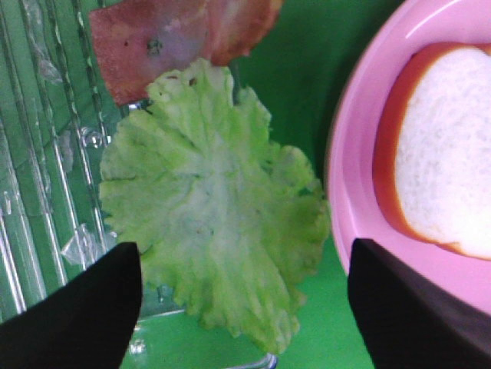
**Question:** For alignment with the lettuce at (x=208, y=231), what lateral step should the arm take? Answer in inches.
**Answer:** left 0.6

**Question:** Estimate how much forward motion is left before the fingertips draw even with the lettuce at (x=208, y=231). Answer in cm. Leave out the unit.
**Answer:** 4.3

